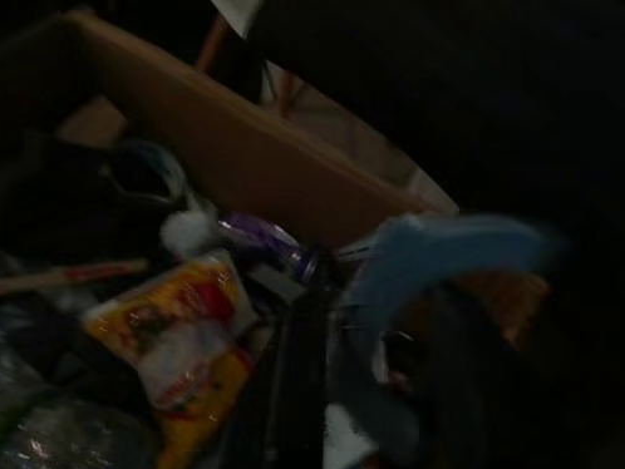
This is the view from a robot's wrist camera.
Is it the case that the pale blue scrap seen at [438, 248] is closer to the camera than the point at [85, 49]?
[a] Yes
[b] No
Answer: a
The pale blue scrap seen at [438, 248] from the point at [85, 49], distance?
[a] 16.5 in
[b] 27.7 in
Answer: a
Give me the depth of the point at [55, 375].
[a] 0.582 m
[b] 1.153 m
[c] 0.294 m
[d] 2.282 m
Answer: c
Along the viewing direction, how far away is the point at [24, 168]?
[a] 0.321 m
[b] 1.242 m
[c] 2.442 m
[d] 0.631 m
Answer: a
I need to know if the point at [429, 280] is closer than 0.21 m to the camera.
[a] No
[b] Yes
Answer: b
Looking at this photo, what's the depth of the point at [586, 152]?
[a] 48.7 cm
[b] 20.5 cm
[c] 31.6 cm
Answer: c
